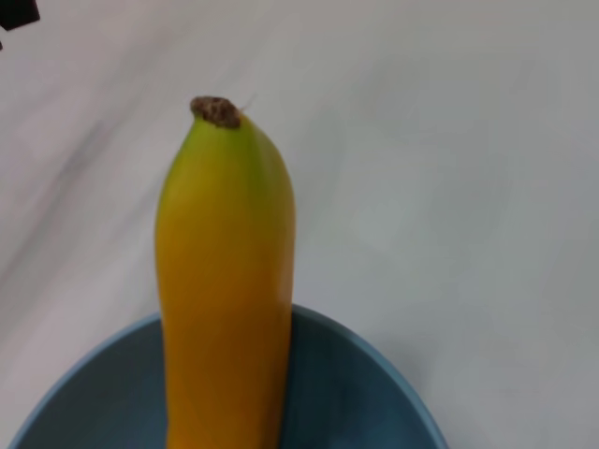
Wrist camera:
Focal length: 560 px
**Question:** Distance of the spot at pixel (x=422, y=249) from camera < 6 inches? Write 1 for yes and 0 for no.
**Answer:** 0

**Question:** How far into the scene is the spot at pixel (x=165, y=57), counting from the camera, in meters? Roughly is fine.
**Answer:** The spot at pixel (x=165, y=57) sits about 0.42 meters away.

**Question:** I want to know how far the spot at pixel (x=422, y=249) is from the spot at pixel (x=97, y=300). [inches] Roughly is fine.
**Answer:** My estimate is 7 inches.

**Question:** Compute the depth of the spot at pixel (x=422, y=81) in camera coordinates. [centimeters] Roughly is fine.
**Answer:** Its depth is about 32 centimeters.

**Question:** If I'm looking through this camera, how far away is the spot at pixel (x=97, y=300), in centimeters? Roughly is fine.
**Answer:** Approximately 33 centimeters.

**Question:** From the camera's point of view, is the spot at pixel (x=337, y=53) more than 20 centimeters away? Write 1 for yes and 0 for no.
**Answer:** 1

